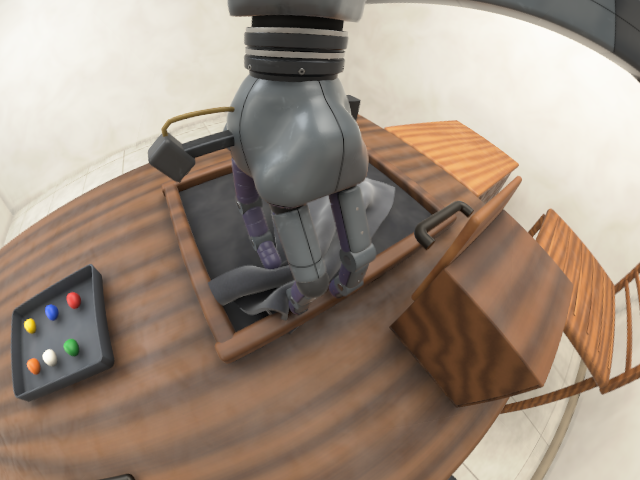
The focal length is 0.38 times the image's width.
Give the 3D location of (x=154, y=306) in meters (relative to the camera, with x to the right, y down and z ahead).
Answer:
(-0.195, 0.079, 0.237)

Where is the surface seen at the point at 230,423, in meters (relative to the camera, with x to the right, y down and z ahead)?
(-0.084, 0.173, 0.175)

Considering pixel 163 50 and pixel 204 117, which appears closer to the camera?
pixel 163 50

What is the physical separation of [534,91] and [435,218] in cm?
179.6

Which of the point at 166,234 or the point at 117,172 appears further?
the point at 117,172

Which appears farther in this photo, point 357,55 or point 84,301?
point 357,55

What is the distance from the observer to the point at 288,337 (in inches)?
9.48

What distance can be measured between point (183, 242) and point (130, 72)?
2407mm

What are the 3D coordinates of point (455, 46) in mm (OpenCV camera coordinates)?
(1039, -1484, 1261)

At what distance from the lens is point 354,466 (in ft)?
0.521

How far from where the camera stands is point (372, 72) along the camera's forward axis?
204.0 centimetres

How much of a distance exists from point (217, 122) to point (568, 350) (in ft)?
12.151

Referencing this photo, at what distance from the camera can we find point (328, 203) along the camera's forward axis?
13.12 inches

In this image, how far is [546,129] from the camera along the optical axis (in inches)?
40.13

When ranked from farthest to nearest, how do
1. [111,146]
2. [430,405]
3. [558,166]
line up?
[111,146]
[558,166]
[430,405]

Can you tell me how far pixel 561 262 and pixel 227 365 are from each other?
977 millimetres

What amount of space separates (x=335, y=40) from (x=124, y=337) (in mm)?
335

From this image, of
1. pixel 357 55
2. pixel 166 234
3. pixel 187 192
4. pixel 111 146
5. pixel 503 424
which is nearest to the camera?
pixel 166 234

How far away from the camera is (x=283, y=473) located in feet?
0.491

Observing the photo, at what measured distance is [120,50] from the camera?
1143 mm

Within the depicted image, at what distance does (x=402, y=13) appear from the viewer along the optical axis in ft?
4.628

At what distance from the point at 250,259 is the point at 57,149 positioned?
2.781 meters

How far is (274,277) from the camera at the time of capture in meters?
0.225
